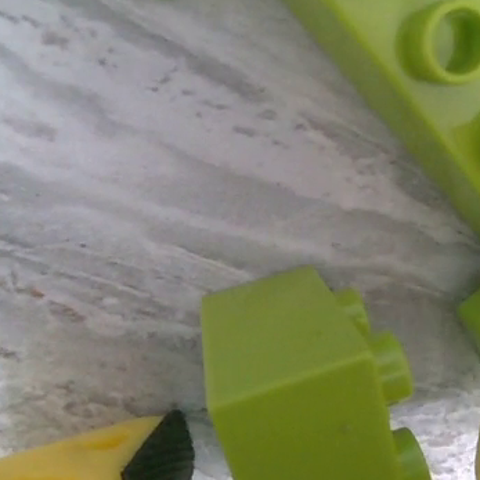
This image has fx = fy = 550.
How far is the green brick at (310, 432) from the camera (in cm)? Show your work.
Actual size ~ 1.9 cm
Opposite edges: (224, 450), (389, 417)
Size in the image = sqrt((389 - 224)**2 + (450 - 417)**2) = 168 px
Depth = focal length * actual size / size in the image = 550 * 1.9 / 168 = 6.2 cm
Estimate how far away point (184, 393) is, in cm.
9.1
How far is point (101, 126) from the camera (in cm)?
7.6
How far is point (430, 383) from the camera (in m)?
0.10
